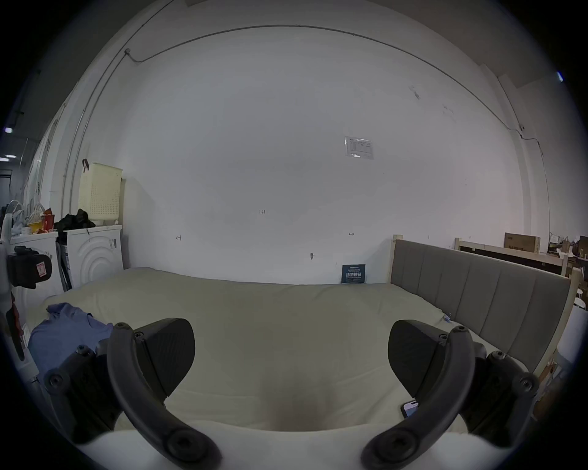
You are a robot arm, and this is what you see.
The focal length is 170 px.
Of the two, the spot at (318, 114) and the spot at (268, 385), the one nearest the camera is the spot at (268, 385).
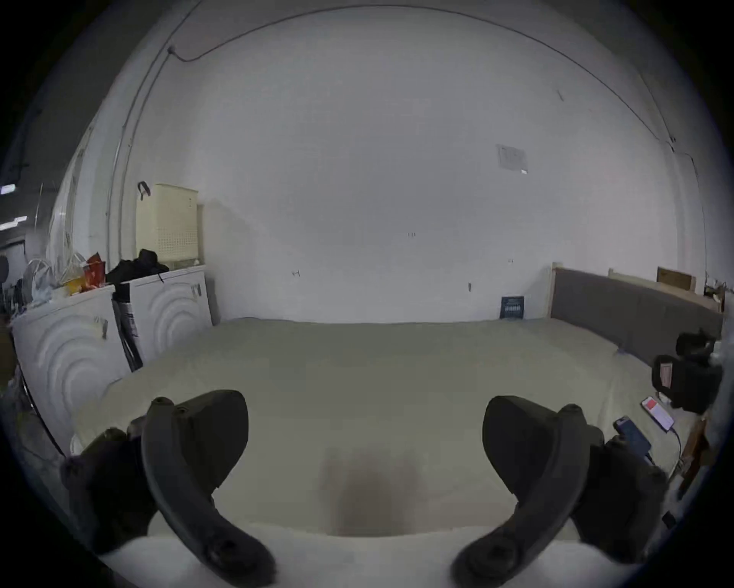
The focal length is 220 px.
Of the two, the spot at (375, 226) and the spot at (278, 371), the one nearest the camera is the spot at (278, 371).
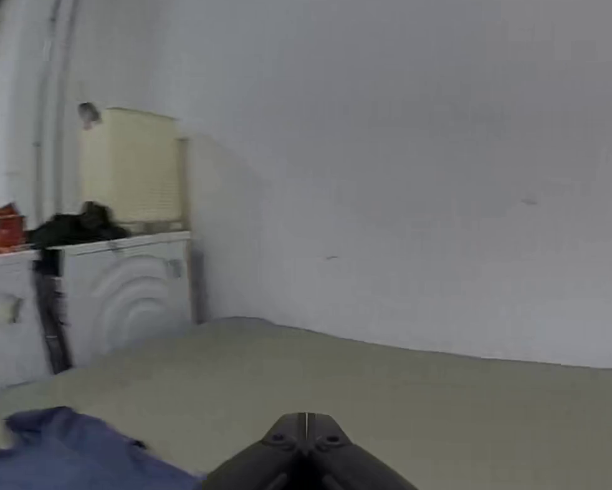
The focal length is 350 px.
Of the two, the spot at (300, 292) and the spot at (369, 73), the one nearest the camera is the spot at (369, 73).
